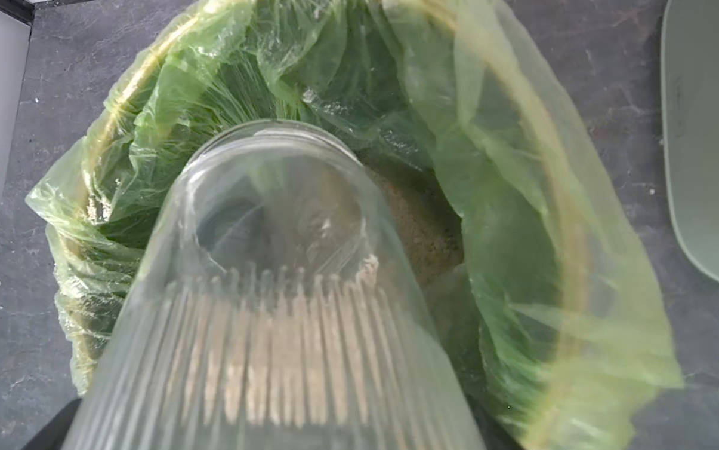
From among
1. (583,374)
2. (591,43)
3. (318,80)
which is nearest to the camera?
(583,374)

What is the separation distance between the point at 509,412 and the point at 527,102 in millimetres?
89

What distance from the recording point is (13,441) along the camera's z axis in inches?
20.60

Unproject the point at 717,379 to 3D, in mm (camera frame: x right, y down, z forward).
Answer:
(247, 99, 359)

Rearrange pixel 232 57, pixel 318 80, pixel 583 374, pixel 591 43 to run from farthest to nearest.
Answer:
pixel 591 43, pixel 318 80, pixel 232 57, pixel 583 374

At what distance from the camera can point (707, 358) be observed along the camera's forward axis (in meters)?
0.361

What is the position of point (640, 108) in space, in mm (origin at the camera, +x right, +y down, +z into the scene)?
(221, -91, 377)

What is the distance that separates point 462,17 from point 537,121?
0.039 m

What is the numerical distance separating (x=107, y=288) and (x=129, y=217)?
0.123 feet

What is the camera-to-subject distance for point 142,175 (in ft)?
0.635

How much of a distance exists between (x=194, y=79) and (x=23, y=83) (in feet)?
2.081

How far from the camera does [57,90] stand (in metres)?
0.547

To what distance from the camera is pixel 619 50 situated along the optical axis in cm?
38.2

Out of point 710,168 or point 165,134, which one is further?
point 710,168

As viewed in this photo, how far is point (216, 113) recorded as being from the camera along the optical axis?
0.228m

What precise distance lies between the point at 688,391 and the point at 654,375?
0.944ft

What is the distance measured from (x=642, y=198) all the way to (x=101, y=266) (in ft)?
1.311

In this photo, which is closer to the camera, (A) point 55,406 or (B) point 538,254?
(B) point 538,254

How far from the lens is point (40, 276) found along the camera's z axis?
53.0 centimetres

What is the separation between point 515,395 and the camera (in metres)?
0.141

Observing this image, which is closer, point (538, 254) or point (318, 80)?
point (538, 254)

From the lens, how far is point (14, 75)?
60.8cm

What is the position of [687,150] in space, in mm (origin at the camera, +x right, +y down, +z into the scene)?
(217, -50, 327)
